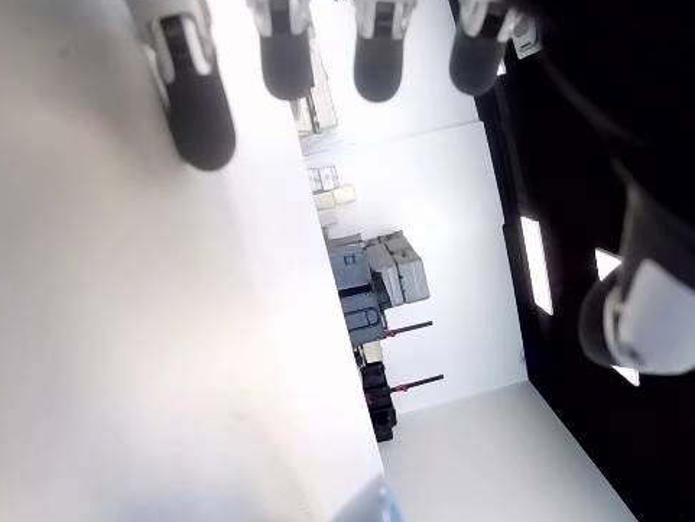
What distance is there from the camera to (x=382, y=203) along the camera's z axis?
379.7 cm

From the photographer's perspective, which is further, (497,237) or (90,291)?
(497,237)

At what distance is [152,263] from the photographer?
0.09m

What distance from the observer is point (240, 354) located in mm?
127

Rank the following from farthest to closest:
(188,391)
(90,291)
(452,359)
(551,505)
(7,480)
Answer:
1. (452,359)
2. (551,505)
3. (188,391)
4. (90,291)
5. (7,480)

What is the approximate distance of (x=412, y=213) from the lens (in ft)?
12.51

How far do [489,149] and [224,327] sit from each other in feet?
12.37

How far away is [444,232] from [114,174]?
3.83 m

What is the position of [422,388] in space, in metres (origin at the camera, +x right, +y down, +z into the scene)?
(0.519, 0.878, 4.108)

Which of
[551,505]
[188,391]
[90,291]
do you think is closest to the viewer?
[90,291]

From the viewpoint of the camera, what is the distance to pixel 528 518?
114.58 inches

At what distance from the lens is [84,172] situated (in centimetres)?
6.9

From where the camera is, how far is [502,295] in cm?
397.6

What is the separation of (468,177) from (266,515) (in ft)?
12.38

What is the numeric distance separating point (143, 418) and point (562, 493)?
11.289 ft

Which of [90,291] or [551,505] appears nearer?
[90,291]

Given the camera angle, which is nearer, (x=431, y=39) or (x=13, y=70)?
(x=13, y=70)

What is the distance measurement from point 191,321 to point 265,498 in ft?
0.13

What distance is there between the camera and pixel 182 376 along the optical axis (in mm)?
89

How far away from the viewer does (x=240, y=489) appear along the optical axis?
100mm

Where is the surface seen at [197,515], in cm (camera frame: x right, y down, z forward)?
(-2.1, 3.6, 7.8)

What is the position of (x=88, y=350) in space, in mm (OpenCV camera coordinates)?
(-29, 10, 62)

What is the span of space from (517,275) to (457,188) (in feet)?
2.39
